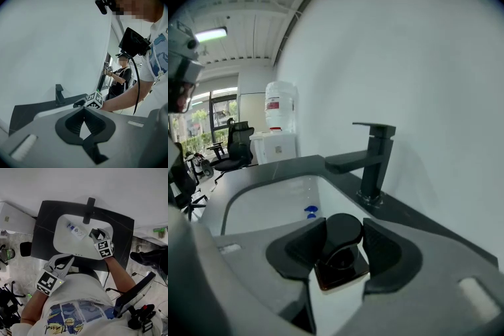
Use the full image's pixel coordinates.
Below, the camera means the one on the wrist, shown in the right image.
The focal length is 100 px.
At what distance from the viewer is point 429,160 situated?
0.541ft

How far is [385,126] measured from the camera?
160mm

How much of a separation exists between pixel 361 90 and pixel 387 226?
0.357 m

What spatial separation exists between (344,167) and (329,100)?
15.86 inches

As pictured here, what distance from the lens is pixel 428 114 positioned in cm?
14.6

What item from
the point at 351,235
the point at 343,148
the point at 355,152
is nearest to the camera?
the point at 351,235

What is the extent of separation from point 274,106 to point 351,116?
2.486 ft

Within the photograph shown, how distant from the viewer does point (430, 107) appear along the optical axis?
5.41 inches

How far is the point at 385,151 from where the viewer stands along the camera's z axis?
0.186 meters

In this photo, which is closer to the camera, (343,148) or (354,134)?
(354,134)

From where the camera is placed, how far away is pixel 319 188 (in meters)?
0.368

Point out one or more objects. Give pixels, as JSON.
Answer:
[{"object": "dark-capped brown bottle", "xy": [342, 262]}]

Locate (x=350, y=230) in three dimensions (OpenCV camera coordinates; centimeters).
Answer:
(1.5, 6.7, 9.7)

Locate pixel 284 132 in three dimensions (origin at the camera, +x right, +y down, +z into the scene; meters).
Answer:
(-0.459, -0.312, 0.828)

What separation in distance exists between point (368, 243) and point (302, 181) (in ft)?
1.041

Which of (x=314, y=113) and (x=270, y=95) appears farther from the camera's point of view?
(x=270, y=95)

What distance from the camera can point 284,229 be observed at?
7.1 centimetres

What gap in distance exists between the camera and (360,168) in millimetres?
158
